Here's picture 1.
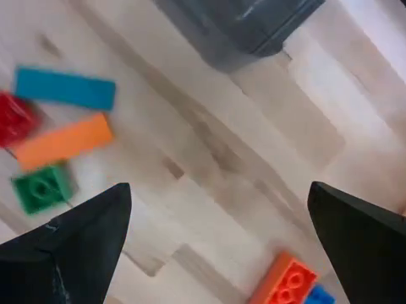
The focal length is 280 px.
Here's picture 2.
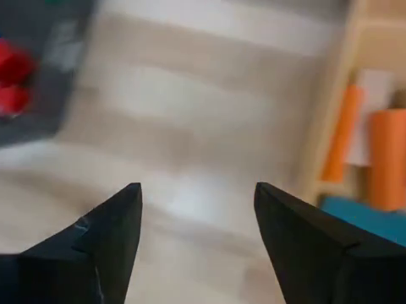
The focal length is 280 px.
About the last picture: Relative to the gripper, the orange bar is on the right.
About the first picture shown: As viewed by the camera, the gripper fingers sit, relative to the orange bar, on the right.
